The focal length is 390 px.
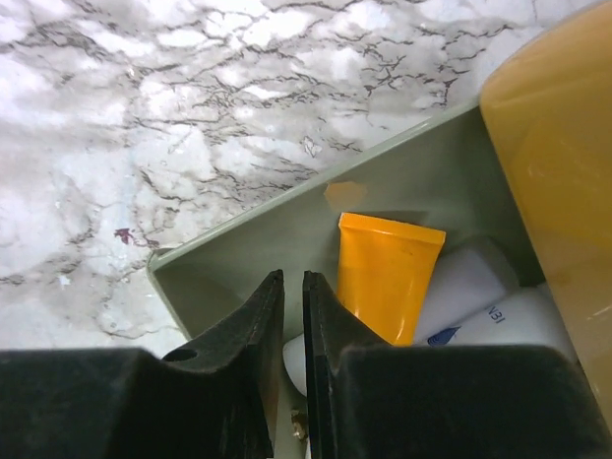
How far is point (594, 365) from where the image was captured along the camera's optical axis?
0.380 feet

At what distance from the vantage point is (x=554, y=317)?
17.1cm

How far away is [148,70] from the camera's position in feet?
0.658

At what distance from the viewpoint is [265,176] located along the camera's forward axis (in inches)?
8.34

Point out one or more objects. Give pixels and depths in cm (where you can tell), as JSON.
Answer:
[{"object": "orange tube", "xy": [382, 275], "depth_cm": 16.4}, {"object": "tray", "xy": [289, 226]}]

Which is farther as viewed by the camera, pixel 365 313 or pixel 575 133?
pixel 365 313

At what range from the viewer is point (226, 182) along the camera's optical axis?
8.36 inches

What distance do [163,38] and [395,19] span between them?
0.119 m

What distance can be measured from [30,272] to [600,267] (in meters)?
0.266

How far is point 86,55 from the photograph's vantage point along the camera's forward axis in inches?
7.83

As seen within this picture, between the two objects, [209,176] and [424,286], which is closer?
[424,286]

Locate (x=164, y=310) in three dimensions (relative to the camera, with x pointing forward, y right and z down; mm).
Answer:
(227, -83, 48)

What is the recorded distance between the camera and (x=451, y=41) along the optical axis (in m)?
0.198

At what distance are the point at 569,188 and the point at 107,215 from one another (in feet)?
0.702

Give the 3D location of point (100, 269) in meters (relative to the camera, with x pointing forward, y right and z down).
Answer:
(0.222, -0.118, 0.023)

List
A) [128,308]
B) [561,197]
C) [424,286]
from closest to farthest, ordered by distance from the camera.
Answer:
[561,197] → [424,286] → [128,308]

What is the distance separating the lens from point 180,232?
0.714 ft

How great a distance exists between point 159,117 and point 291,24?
0.084 meters
